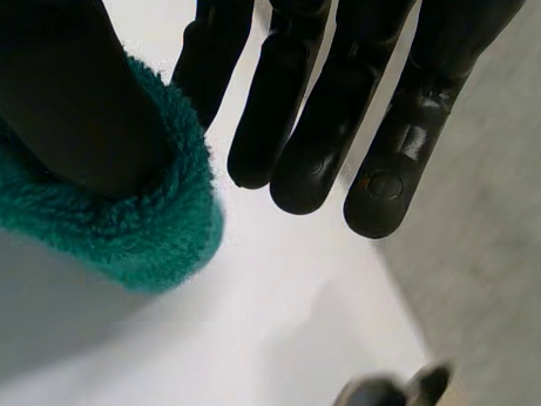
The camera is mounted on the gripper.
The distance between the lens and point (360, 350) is 464 mm.
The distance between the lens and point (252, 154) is 141 mm.
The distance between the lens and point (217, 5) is 144 mm.
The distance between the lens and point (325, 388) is 371 mm.
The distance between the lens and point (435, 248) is 646 mm.
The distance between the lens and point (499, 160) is 604 mm.
